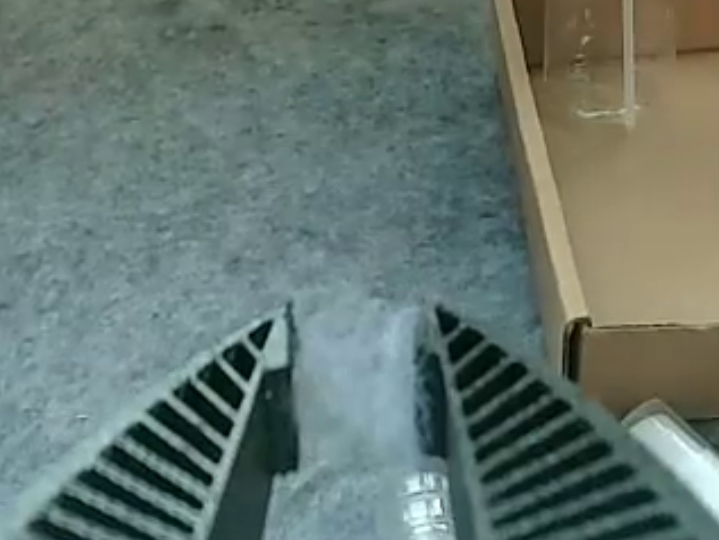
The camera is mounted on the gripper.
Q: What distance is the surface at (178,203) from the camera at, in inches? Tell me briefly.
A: 13.0 in from the camera.
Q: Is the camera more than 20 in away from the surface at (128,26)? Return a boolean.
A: false
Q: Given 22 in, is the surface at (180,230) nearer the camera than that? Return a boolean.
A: true
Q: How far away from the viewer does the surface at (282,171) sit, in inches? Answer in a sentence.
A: Its depth is about 13.3 in.
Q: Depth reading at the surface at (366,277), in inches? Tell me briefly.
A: 11.9 in, roughly.
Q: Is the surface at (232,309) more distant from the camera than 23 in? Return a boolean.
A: false
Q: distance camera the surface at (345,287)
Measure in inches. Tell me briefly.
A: Close to 11.9 in.
